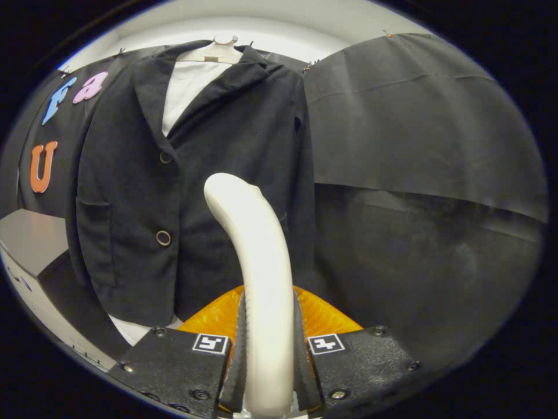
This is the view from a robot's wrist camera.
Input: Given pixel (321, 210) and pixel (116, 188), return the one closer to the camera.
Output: Pixel (116, 188).
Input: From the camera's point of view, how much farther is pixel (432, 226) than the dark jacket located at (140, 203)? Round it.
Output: 3in.
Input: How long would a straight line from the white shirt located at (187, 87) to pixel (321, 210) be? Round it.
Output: 21in.
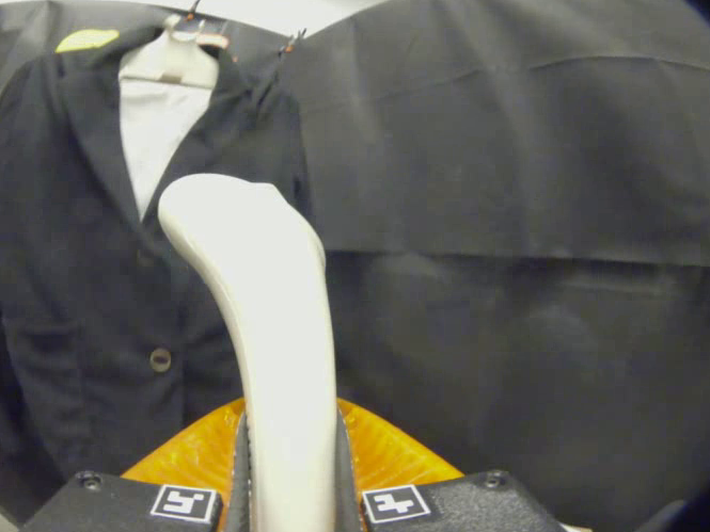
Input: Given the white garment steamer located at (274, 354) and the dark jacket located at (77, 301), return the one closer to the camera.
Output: The white garment steamer.
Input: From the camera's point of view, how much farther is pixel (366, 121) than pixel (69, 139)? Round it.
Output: 18in.
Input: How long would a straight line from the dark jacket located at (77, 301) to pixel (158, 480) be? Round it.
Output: 10in.
